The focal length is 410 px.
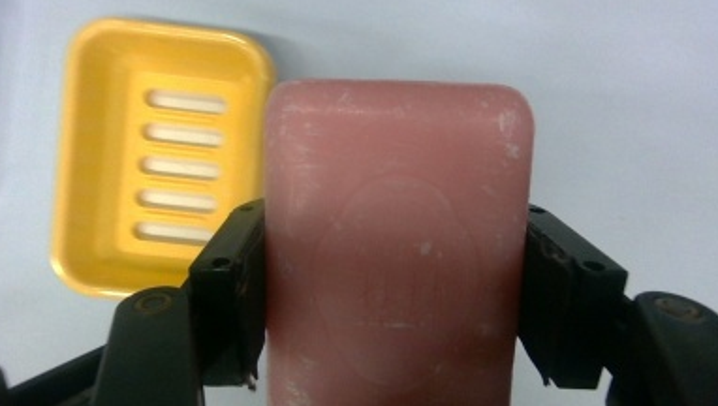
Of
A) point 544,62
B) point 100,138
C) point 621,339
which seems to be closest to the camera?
point 621,339

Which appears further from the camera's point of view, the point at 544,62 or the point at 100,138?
the point at 544,62

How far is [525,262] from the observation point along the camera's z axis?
7.5 cm

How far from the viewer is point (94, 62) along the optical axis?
18.9 cm

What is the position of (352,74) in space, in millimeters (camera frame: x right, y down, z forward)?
(-4, -71, 227)

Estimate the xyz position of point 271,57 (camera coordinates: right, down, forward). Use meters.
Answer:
(-0.048, -0.080, 0.223)

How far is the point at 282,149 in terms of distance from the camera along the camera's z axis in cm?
6.8

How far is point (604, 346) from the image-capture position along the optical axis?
6.8 centimetres

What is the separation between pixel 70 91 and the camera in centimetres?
18.2

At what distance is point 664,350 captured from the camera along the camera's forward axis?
0.055 m

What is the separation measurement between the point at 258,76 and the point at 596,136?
0.627 ft

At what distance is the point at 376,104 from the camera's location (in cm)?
6.7

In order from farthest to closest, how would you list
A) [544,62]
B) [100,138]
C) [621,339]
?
[544,62] > [100,138] > [621,339]

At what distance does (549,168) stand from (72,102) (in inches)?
9.78

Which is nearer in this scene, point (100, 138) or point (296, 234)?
point (296, 234)

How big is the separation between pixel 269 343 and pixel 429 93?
54 millimetres

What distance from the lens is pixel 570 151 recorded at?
23.8cm

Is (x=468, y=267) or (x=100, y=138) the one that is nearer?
(x=468, y=267)

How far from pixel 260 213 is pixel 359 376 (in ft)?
0.122

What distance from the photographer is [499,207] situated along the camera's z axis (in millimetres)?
69

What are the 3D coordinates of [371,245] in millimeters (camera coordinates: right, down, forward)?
(2, 7, 68)

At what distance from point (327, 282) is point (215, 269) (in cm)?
1.9

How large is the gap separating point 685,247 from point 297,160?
0.273 metres
